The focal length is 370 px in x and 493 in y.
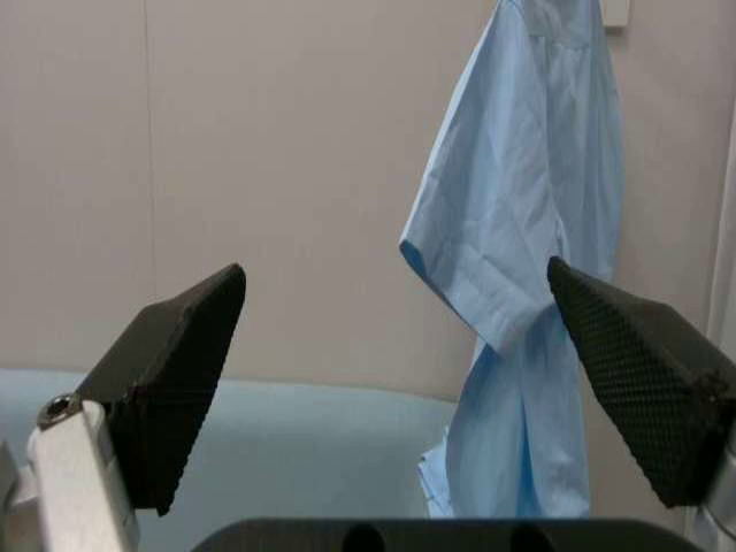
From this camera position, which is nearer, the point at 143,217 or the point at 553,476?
the point at 553,476

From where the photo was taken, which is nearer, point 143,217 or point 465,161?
point 465,161

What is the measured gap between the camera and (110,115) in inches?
29.05

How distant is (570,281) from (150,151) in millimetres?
823

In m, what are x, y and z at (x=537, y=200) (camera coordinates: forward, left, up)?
(0.355, -0.167, 0.056)

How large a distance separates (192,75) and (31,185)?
383 mm

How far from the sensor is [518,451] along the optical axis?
1.456ft

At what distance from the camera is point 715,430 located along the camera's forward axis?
0.066 m

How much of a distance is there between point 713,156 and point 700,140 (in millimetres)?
33

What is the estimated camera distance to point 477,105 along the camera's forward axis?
14.18 inches

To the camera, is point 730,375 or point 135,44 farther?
point 135,44

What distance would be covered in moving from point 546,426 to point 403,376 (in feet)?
1.214

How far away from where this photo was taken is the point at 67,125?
74.2 centimetres

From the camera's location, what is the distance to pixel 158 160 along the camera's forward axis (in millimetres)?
742

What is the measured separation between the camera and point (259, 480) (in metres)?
0.692

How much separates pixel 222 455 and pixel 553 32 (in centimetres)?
72.2

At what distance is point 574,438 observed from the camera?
410 millimetres

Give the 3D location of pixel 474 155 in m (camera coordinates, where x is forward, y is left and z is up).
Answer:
(0.360, -0.107, 0.089)

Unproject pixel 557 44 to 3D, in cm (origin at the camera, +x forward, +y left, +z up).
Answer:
(42.6, -22.4, 20.4)

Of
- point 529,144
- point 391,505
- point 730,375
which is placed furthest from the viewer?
point 391,505

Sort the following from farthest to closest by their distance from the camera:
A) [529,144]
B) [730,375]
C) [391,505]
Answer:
[391,505]
[529,144]
[730,375]

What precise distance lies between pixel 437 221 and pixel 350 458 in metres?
0.456

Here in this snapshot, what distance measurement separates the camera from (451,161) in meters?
0.350
